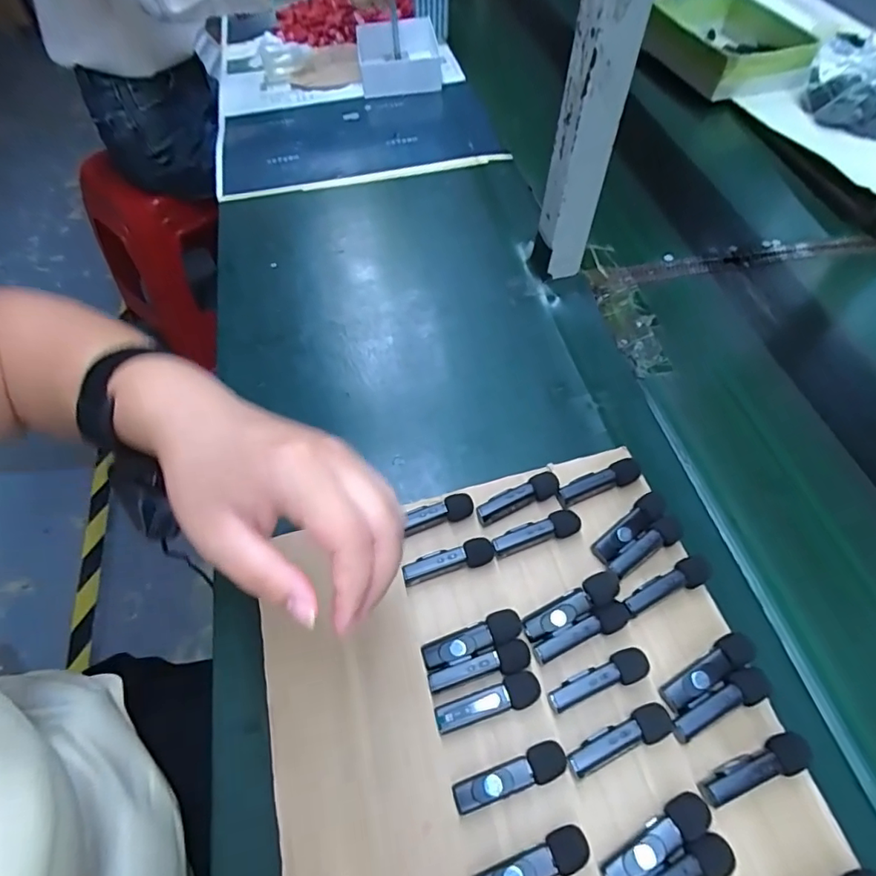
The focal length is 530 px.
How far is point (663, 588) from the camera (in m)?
0.352
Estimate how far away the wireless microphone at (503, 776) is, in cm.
30.1
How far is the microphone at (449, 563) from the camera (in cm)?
37.4
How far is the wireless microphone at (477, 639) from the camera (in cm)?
34.1
